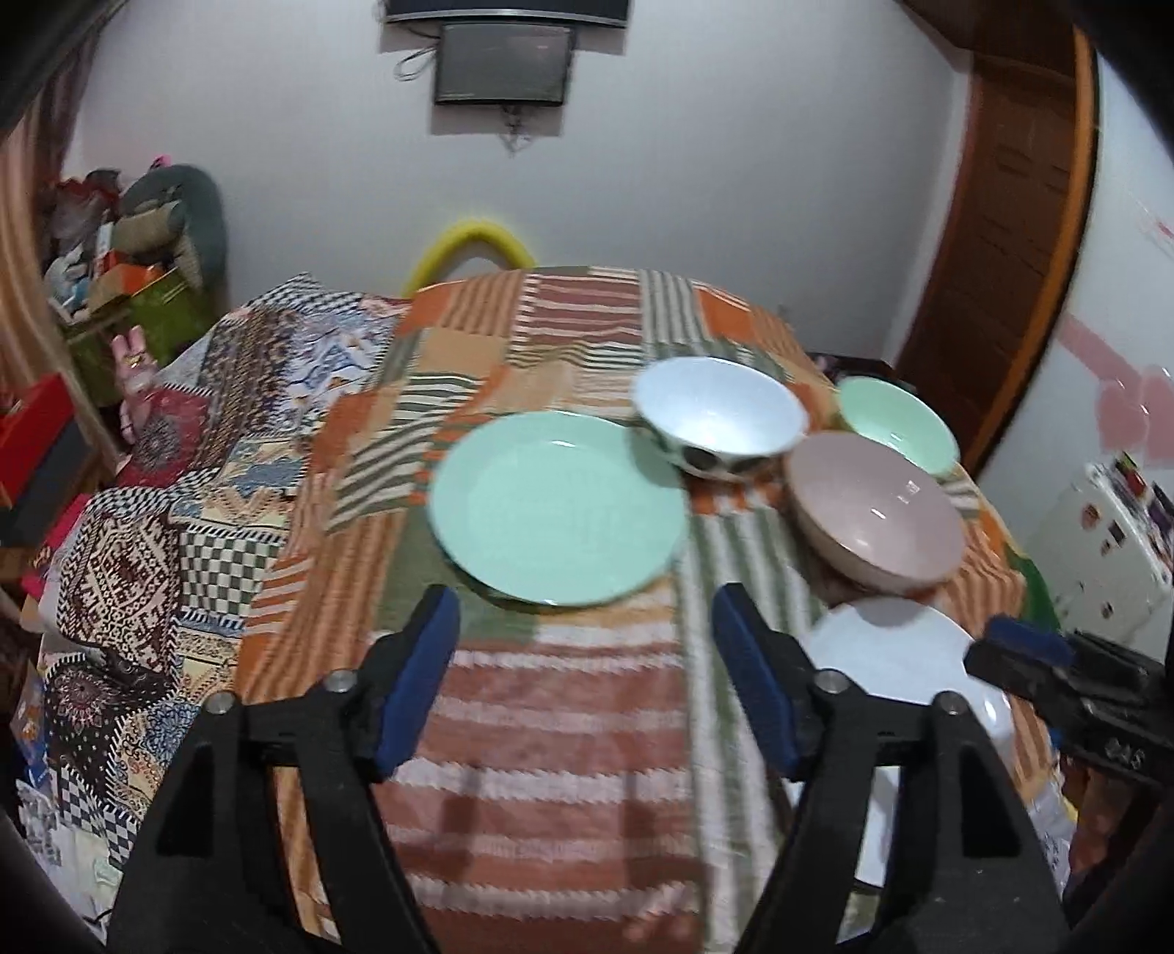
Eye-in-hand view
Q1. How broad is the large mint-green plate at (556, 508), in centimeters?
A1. About 18.1 centimeters.

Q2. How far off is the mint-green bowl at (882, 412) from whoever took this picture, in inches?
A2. About 16.1 inches.

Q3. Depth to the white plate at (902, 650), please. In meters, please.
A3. About 0.230 meters.

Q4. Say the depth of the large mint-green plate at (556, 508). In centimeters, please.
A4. About 32.9 centimeters.

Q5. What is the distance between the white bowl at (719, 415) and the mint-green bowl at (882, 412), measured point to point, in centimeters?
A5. About 19.8 centimeters.

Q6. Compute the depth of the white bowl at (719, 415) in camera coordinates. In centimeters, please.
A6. About 40.0 centimeters.

